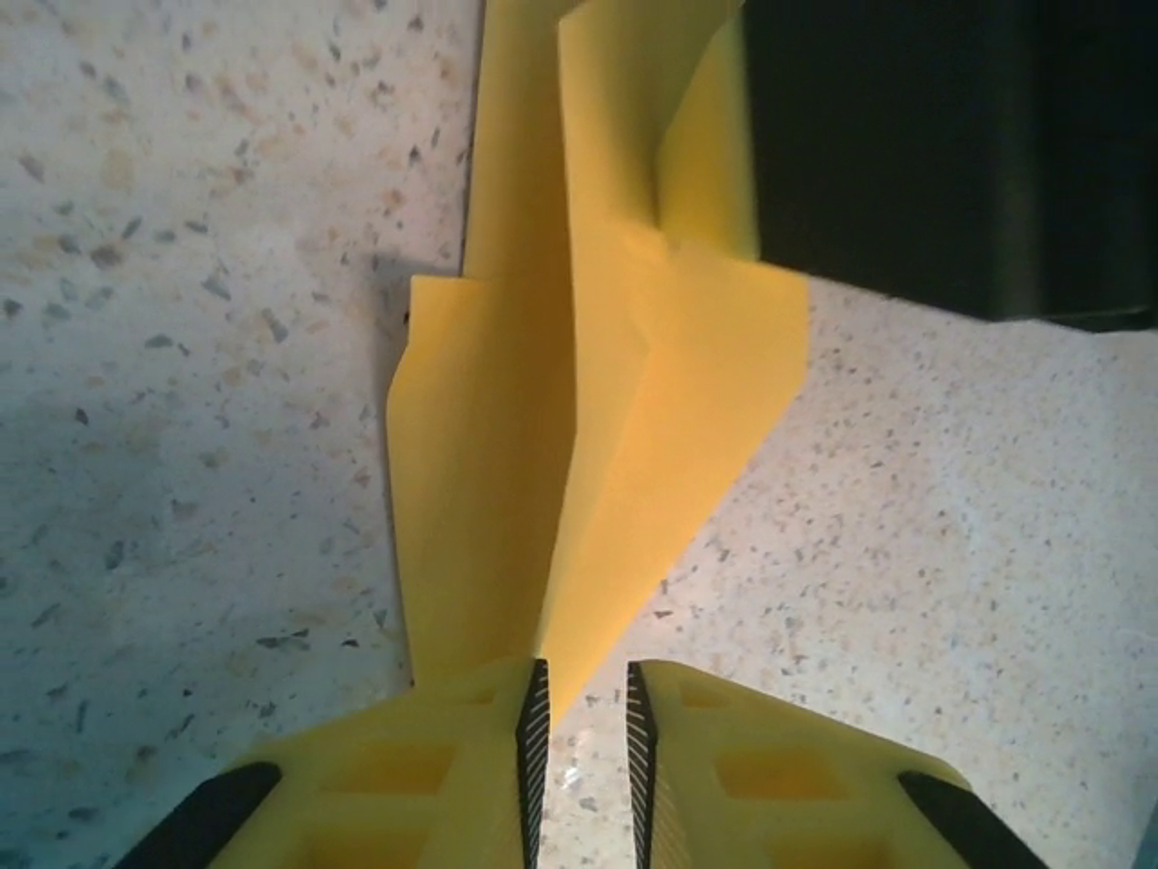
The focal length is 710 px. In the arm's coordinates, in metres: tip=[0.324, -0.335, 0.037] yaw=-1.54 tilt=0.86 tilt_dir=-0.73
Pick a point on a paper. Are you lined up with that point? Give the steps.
Paper: pixel (579, 417)
Going straight down, the gripper lands at: (484, 658)
Offset right in the picture ≈ 0.017 m
Offset up in the picture ≈ 0.040 m
Picture right, in the arm's axes = (cos(yaw), sin(yaw)) = (cos(-1.54), sin(-1.54)) = (0.031, -1.000)
Picture up, in the arm's axes = (-sin(yaw), cos(yaw)) = (1.000, 0.031)
Move = offset right * picture right + offset up * picture up = 0.017 * (0.031, -1.000) + 0.040 * (1.000, 0.031) = (0.041, -0.016) m
Target = tip + move = (0.324, -0.335) + (0.041, -0.016) = (0.365, -0.351) m
Distance to move = sqrt(0.041^2 + (-0.016)^2) = 0.044 m
Lined up (within 0.02 m)? 0.044 >= 0.02, so no
